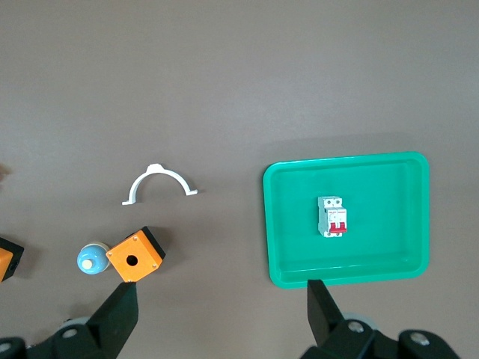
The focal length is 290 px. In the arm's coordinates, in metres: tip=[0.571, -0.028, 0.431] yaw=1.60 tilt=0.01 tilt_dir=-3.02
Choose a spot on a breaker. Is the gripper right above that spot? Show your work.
Breaker: at (333, 220)
Going straight down, the gripper lands at: (234, 187)
Gap right in the picture ≈ 0.184 m
Gap up in the picture ≈ -0.055 m
Picture right, in the arm's axes = (cos(yaw), sin(yaw)) = (cos(1.60), sin(1.60)) = (-0.029, 1.000)
Picture up, in the arm's axes = (-sin(yaw), cos(yaw)) = (-1.000, -0.029)
Move = gap right × picture right + gap up × picture up = 0.184 × (-0.029, 1.000) + (-0.055) × (-1.000, -0.029) = (0.050, 0.186) m
Target = tip + move = (0.571, -0.028) + (0.050, 0.186) = (0.621, 0.158) m
Length of the move = √(0.050² + 0.186²) = 0.193 m
Lined up (within 0.02 m)? 0.193 ≥ 0.02, so no
